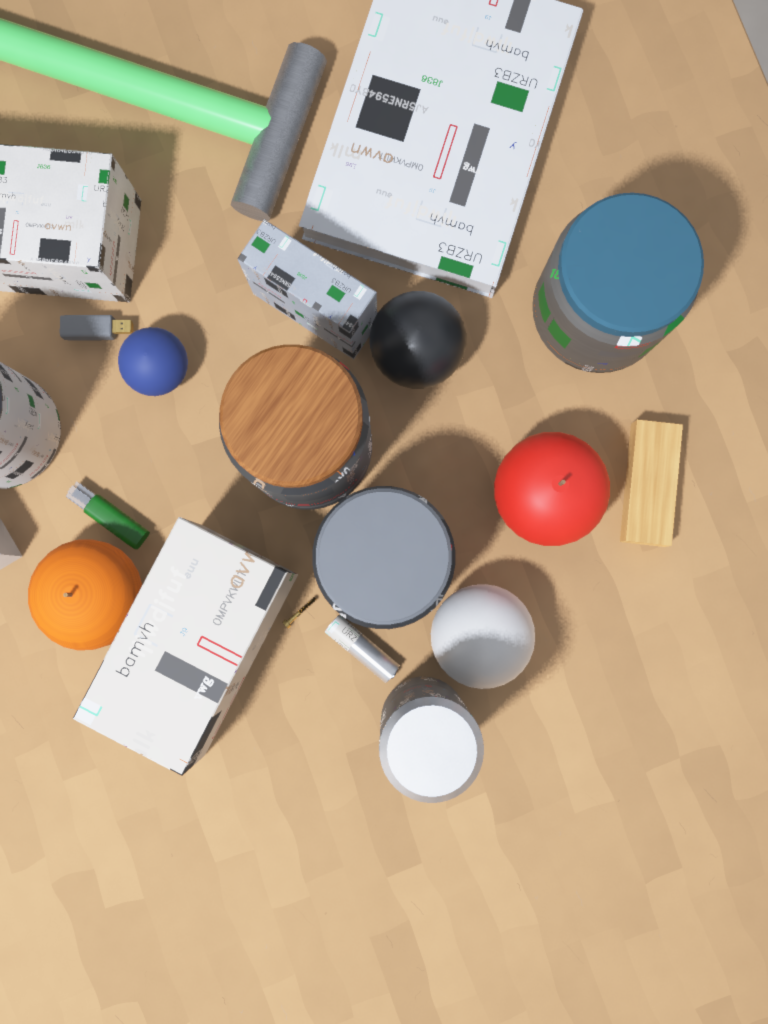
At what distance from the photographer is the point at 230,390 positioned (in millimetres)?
546

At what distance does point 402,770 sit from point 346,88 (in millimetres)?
422

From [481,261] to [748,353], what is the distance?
183 millimetres

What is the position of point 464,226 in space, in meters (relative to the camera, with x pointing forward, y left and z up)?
(0.657, -0.050, 0.179)

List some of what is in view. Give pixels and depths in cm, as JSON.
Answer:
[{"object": "ball", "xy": [152, 361], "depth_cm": 63.5}, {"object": "box", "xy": [185, 646], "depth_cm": 59.1}]

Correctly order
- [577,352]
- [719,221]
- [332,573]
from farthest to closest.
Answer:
[719,221]
[577,352]
[332,573]

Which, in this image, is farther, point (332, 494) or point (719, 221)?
point (719, 221)

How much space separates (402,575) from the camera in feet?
1.874

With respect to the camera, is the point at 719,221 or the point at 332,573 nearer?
the point at 332,573

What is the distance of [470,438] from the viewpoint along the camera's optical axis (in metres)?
0.673

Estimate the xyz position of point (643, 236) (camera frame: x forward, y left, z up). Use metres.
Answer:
(0.580, -0.143, 0.152)

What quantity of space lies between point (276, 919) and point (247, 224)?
442mm

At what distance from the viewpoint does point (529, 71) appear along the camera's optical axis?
664 mm

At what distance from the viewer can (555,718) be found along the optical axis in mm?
659

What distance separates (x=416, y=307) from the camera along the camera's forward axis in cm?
62.2

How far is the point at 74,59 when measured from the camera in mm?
666

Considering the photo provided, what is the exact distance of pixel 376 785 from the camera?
65.7 centimetres

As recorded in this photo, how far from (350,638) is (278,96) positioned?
0.345 metres
